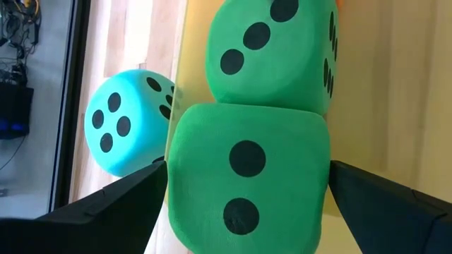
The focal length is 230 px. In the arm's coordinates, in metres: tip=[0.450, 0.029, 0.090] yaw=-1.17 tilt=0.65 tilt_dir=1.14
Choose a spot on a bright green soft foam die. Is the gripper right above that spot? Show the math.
Bright green soft foam die: pixel (247, 186)
Where the gripper would land: (249, 169)
Error right in the picture: about 0.001 m
Error up in the picture: about -0.007 m
Picture right, in the arm's axes = (cos(yaw), sin(yaw)) = (cos(-1.17), sin(-1.17)) = (0.390, -0.921)
Picture up, in the arm's axes = (-sin(yaw), cos(yaw)) = (0.921, 0.390)
Move = error right * picture right + error up * picture up = 0.001 * (0.390, -0.921) + (-0.007) * (0.921, 0.390) = (-0.006, -0.004) m
Target = tip + move = (0.450, 0.029) + (-0.006, -0.004) = (0.444, 0.025) m
Distance to move = sqrt((-0.006)^2 + (-0.004)^2) = 0.007 m
Lined up (within 0.02 m)? 0.007 < 0.02, so yes
